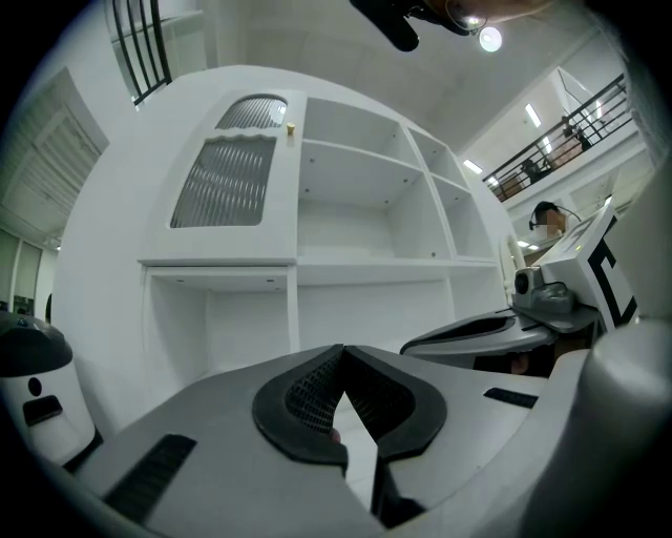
Operator: Which of the two, the cabinet door at (233, 178) or the point at (364, 190), is further from the camera?
1: the point at (364, 190)
2: the cabinet door at (233, 178)
Robot: 1
Operator: Give me the range from the camera to the white cabinet at (362, 236).
1: 14.9 inches
2: 23.0 inches
3: 9.7 inches
4: 35.5 inches
Robot: 2
Operator: what depth is the point at (376, 194) at
1: 21.8 inches
2: 10.8 inches
Robot: 1
Operator: The point at (424, 145) is how far from the camera?
1: 10.2 inches
2: 23.5 inches
3: 15.5 inches
4: 35.6 inches
Robot: 2
